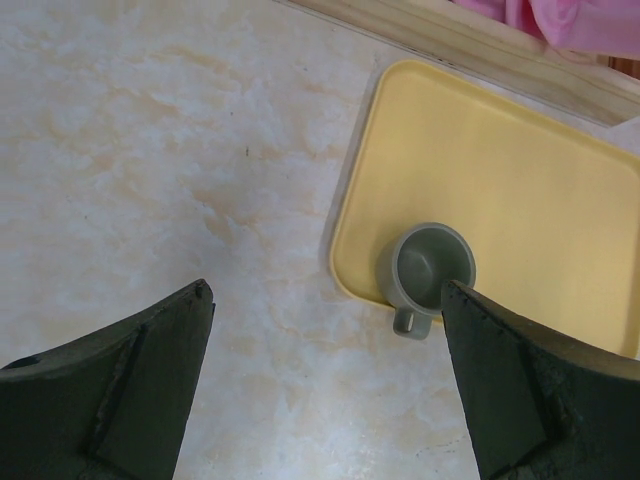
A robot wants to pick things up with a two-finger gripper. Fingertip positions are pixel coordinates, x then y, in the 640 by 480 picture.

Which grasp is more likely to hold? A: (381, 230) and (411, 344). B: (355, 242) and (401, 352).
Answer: A

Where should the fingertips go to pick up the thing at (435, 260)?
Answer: [[368, 239], [445, 308]]

